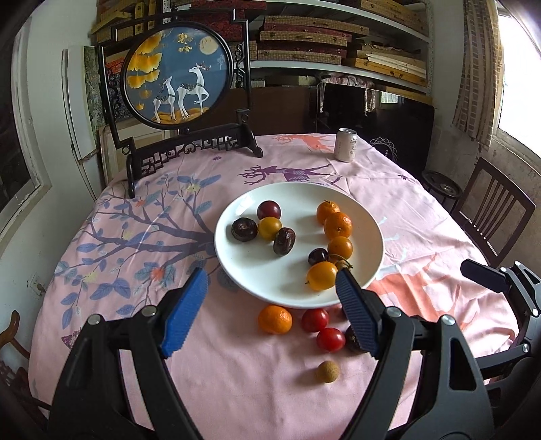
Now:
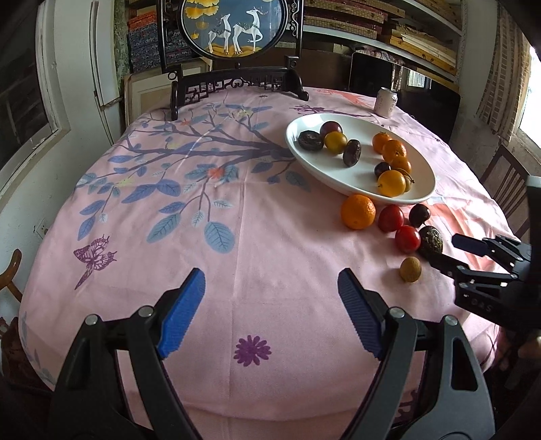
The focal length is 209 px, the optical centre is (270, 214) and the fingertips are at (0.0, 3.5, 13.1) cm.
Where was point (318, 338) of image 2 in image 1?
[231, 426]
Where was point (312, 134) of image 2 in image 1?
[245, 222]
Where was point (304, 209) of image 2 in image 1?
[228, 314]
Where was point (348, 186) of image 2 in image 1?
[263, 297]
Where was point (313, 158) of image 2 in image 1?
[245, 251]
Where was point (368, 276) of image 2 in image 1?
[281, 378]
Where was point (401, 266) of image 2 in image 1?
[318, 368]
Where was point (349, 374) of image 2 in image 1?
out of view
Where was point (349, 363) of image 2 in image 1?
out of view
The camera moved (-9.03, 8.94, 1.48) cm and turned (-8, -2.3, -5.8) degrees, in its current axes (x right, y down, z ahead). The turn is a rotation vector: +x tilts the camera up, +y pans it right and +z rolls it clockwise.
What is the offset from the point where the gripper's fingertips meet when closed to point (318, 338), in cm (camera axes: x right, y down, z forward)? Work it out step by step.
Match in image 1: (231, 426)
Lens distortion: too large to triangulate
Depth by eye: about 13.7 cm
Right of the camera: about 3.7 cm
Down from the camera: about 9.6 cm
From the fingertips = (right, down, depth) - fingertips = (3.7, 9.6, 13.7) - (0.0, 3.5, 13.1) = (3.7, 6.1, 0.6) cm
Between the fingers? no
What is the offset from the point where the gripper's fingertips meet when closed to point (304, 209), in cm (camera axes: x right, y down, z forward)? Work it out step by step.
Match in image 1: (228, 314)
Lens distortion: too large to triangulate
Depth by eye: about 23.2 cm
Right of the camera = (x - centre x) * depth / focal length = (304 - 270) * 23.2 / 209 = 3.8 cm
Down from the camera = (y - centre y) * depth / focal length = (209 - 214) * 23.2 / 209 = -0.6 cm
From the fingertips = (right, down, depth) - fingertips = (3.8, -0.6, 23.2) - (0.0, 3.5, 13.1) = (3.8, -4.1, 10.1) cm
Between the fingers? no
